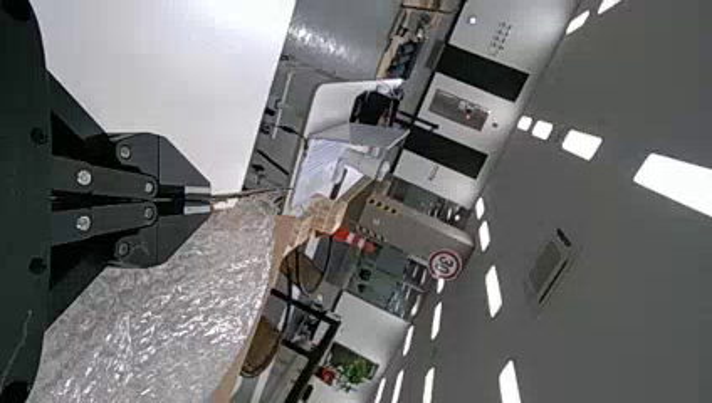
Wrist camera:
Distance from the spot at pixel x=647, y=272 to the spot at pixel x=553, y=138?
a. 0.95 m
b. 0.45 m
c. 1.99 m
d. 4.17 m
Answer: d. 4.17 m
What's the distance to the spot at pixel x=553, y=138 from the camera position?
a. 3.38 m
b. 6.17 m
c. 1.02 m
d. 1.86 m
Answer: b. 6.17 m
Estimate depth: the spot at pixel x=481, y=274.
a. 11.25 m
b. 6.66 m
c. 3.94 m
d. 2.33 m
Answer: b. 6.66 m
Could you estimate how far the spot at pixel x=368, y=311 is from the camera?
a. 11.79 m
b. 20.53 m
c. 62.24 m
d. 35.75 m
Answer: a. 11.79 m
